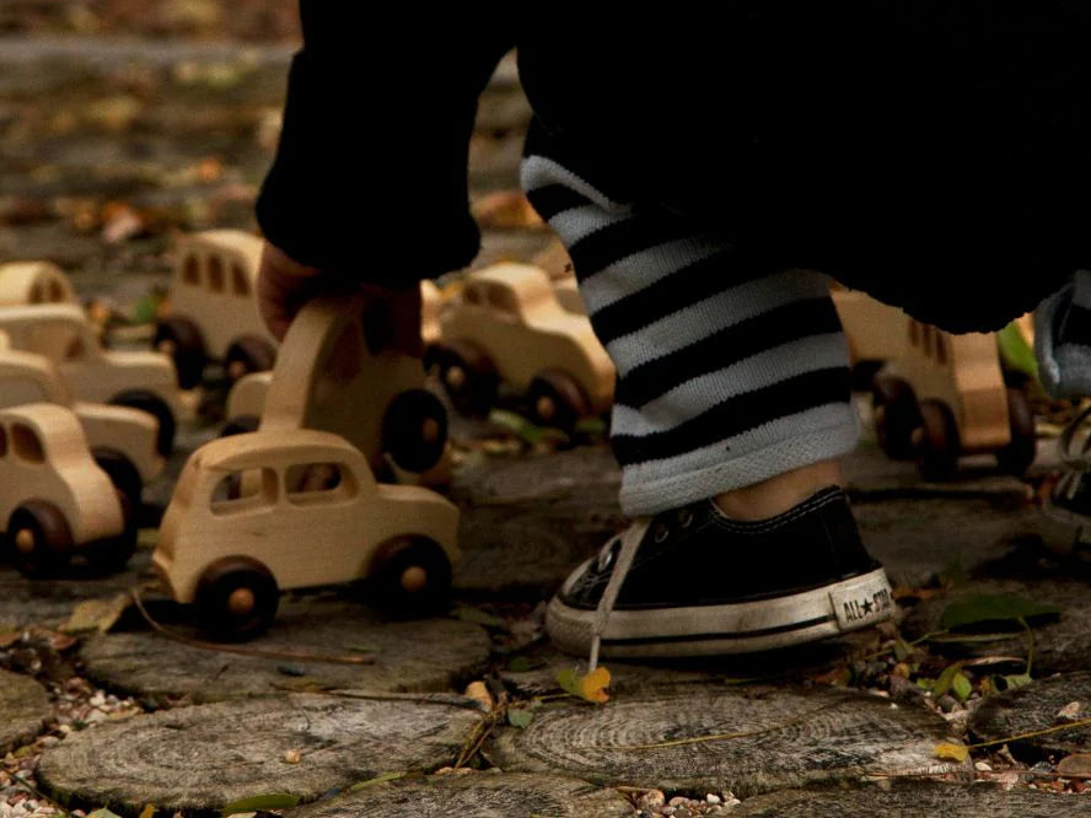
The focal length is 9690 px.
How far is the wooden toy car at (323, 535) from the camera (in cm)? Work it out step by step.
Endpoints: (153, 554), (459, 510)
Physical span ≈ 13.3 cm
Span in the image = √((459 − 153)² + (554 − 510)²) = 309 px
Distance = focal length × physical span / span in the image = 9690 × 13.3 / 309 = 417.1 cm
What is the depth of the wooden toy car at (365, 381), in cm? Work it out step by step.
Endpoints: (271, 373), (448, 442)
Physical span ≈ 8.4 cm
Span in the image = √((448 − 271)² + (442 − 373)²) = 190 px
Distance = focal length × physical span / span in the image = 9690 × 8.4 / 190 = 428.4 cm
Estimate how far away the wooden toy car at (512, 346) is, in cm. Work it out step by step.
Endpoints: (431, 365), (612, 366)
Physical span ≈ 8.4 cm
Span in the image = √((612 − 431)² + (366 − 365)²) = 181 px
Distance = focal length × physical span / span in the image = 9690 × 8.4 / 181 = 449.7 cm
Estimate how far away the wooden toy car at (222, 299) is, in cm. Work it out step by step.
Endpoints: (195, 232), (195, 388)
Physical span ≈ 7.4 cm
Span in the image = 388 − 232 = 156 px
Distance = focal length × physical span / span in the image = 9690 × 7.4 / 156 = 459.7 cm
